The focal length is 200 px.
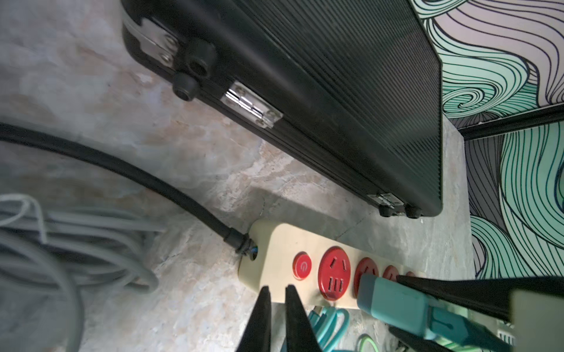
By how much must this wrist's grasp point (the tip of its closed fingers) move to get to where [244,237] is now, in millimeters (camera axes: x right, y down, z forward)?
(-23, -13, 39)

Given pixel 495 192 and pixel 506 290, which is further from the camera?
pixel 495 192

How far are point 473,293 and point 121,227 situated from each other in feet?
0.632

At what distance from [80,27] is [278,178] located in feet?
0.465

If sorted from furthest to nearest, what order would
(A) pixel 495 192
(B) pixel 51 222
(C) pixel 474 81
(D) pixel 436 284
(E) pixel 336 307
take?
(A) pixel 495 192
(C) pixel 474 81
(E) pixel 336 307
(D) pixel 436 284
(B) pixel 51 222

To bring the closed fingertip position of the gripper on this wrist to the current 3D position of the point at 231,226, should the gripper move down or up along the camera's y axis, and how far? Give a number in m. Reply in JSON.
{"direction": "up", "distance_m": 0.020}

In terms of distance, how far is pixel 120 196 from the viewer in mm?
105

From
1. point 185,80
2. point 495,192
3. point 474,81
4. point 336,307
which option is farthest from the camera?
point 495,192

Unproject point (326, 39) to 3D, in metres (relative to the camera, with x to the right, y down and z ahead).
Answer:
(0.030, -0.081, 0.122)

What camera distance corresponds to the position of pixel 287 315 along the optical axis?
7.4cm

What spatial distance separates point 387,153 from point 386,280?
91mm

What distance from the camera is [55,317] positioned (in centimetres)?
8.8

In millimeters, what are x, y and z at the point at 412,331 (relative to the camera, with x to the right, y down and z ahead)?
(87, 92, 128)

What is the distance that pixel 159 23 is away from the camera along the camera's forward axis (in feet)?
0.267

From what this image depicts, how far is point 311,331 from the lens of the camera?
2.63 inches

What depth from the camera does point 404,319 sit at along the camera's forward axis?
131 mm

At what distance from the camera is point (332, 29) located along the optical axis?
127 millimetres

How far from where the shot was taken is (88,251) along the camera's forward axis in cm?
8.7

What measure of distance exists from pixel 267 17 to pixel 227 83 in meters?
0.035

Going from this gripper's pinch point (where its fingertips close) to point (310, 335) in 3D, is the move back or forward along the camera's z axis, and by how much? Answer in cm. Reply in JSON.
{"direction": "back", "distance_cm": 3.1}

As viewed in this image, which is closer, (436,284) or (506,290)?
(506,290)

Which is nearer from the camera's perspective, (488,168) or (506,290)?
(506,290)

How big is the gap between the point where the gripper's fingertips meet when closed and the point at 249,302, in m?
0.061

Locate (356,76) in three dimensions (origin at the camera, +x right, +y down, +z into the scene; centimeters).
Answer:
(5.5, -6.8, 13.9)

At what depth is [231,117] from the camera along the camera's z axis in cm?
13.5

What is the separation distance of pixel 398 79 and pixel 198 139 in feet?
0.594
